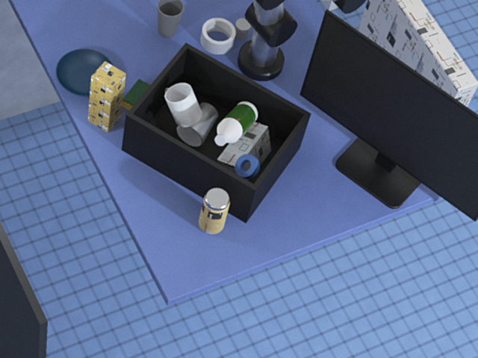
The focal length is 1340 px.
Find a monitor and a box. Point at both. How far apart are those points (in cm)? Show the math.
Monitor: pixel (393, 121), depth ≈ 355.9 cm
Box: pixel (106, 96), depth ≈ 355.7 cm
Offset across the image ≈ 76.4 cm
Depth offset = 355.9 − 355.7 = 0.2 cm
Distance = √(offset across the image² + depth offset²) = √(76.4² + 0.2²) = 76.4 cm
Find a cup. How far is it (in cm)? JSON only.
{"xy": [200, 127], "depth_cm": 364.1}
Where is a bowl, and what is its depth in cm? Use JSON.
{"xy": [79, 70], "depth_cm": 378.0}
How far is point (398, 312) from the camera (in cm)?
458.4
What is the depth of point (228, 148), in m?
3.596
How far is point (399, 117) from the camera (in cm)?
353.2
